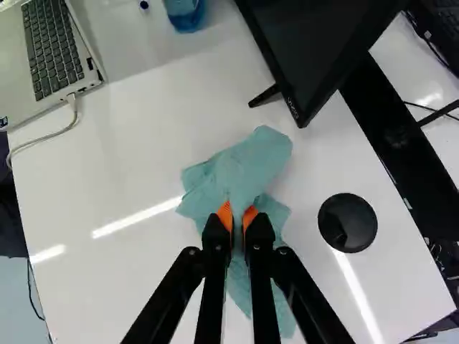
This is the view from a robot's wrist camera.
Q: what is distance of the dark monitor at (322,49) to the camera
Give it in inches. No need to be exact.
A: Looks like 6 in.
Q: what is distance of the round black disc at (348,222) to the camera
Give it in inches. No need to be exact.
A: Looks like 10 in.
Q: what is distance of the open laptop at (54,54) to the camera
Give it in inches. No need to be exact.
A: Looks like 12 in.
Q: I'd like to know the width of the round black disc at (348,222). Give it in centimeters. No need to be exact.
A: 9 cm wide.
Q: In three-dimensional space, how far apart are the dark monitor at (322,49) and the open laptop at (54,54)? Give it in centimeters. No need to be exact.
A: I'd say 48 cm.
